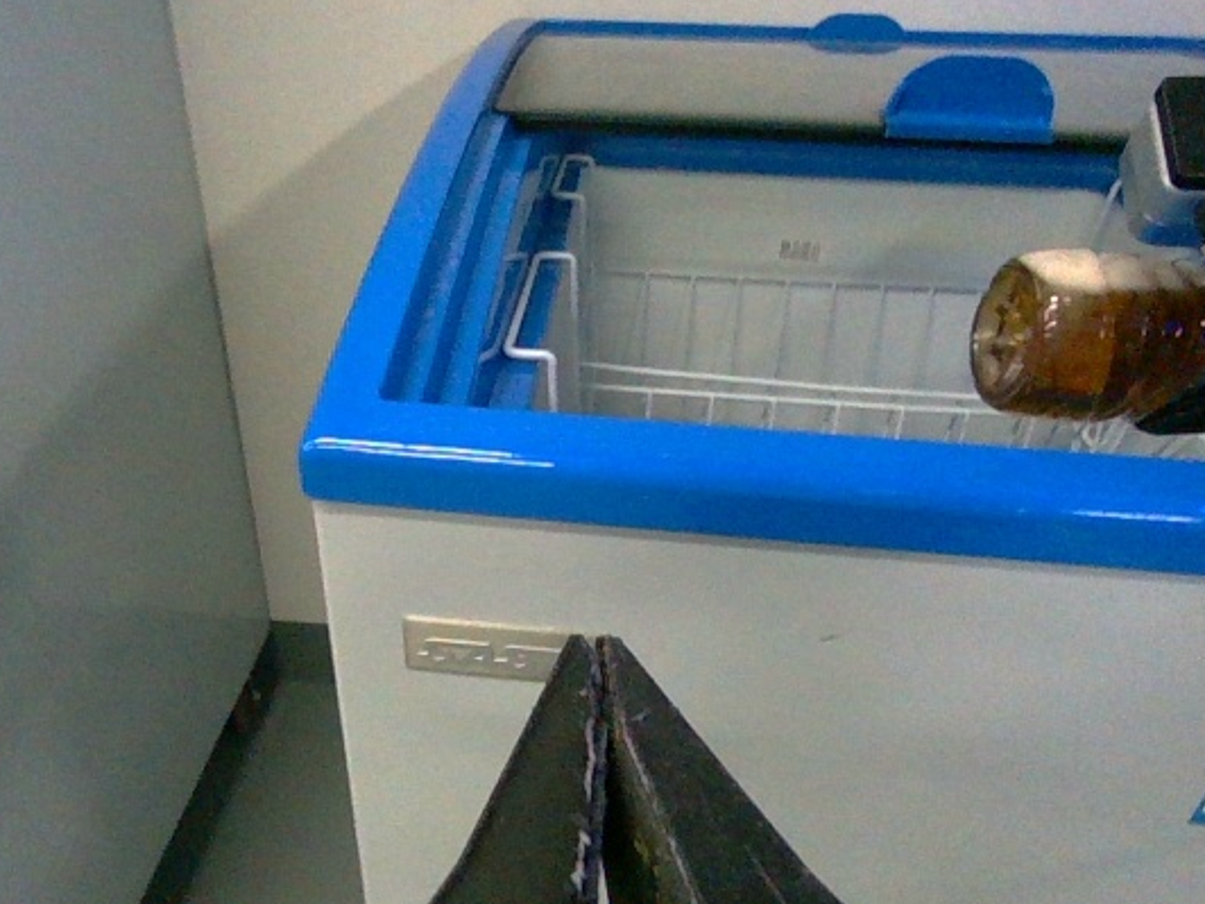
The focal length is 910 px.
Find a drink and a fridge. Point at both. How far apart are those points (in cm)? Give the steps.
Drink: at (1086, 336), depth ≈ 24.1 cm
Fridge: at (714, 490), depth ≈ 26.4 cm
Gap across the image ≈ 10.4 cm
Depth gap = 26.4 - 24.1 = 2.3 cm
Total distance = √(gap across the image² + depth gap²) = √(10.4² + 2.3²) = 10.7 cm
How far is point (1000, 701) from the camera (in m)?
0.298
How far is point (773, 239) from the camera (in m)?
0.760
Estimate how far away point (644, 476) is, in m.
0.266
